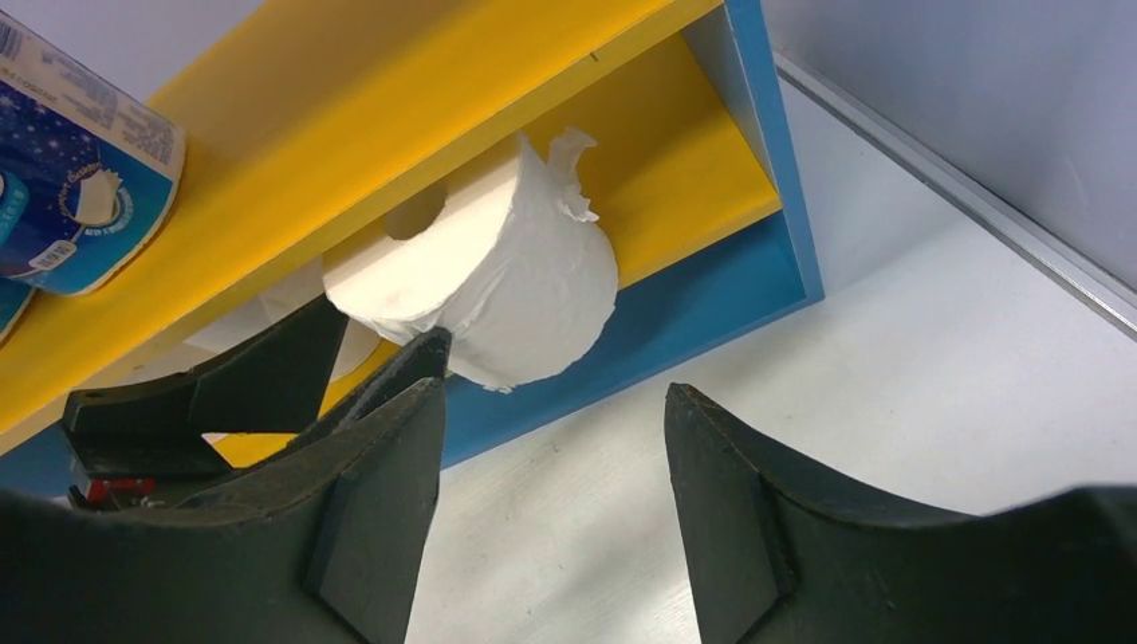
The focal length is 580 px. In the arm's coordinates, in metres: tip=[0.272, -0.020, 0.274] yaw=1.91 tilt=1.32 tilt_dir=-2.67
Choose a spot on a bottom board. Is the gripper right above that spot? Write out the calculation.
Bottom board: at (671, 175)
Where the gripper would land: (751, 503)
Offset right in the image ~ 0.002 m
Offset up in the image ~ 0.162 m
Image right, in the arm's axes = (cos(yaw), sin(yaw)) = (cos(1.91), sin(1.91)) = (-0.333, 0.943)
Image up, in the arm's axes = (-sin(yaw), cos(yaw)) = (-0.943, -0.333)
Move = offset right * image right + offset up * image up = 0.002 * (-0.333, 0.943) + 0.162 * (-0.943, -0.333) = (-0.153, -0.052) m
New position = tip + move = (0.272, -0.020) + (-0.153, -0.052) = (0.119, -0.072) m
Distance to move = sqrt((-0.153)**2 + (-0.052)**2) = 0.162 m
Lined up (within 0.02 m)? 0.162 >= 0.02, so no
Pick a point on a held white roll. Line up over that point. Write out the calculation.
Held white roll: at (496, 289)
Where the gripper would land: (751, 503)
Offset right in the image ~ -0.056 m
Offset up in the image ~ 0.066 m
Image right, in the arm's axes = (cos(yaw), sin(yaw)) = (cos(1.91), sin(1.91)) = (-0.333, 0.943)
Image up, in the arm's axes = (-sin(yaw), cos(yaw)) = (-0.943, -0.333)
Move = offset right * image right + offset up * image up = -0.056 * (-0.333, 0.943) + 0.066 * (-0.943, -0.333) = (-0.044, -0.075) m
New position = tip + move = (0.272, -0.020) + (-0.044, -0.075) = (0.228, -0.095) m
Distance to move = sqrt((-0.044)**2 + (-0.075)**2) = 0.087 m
Lined up before moving (within 0.02 m)? 0.087 >= 0.02, so no
